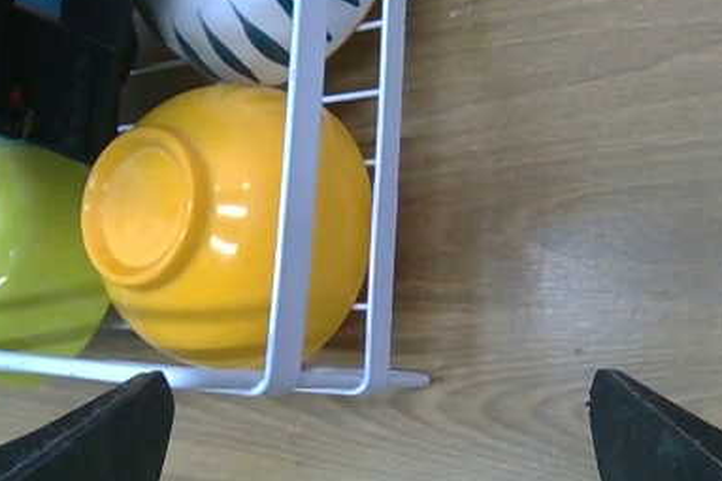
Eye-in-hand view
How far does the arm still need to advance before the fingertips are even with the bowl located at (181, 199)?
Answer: 3.6 inches
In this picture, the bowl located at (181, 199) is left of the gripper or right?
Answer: left
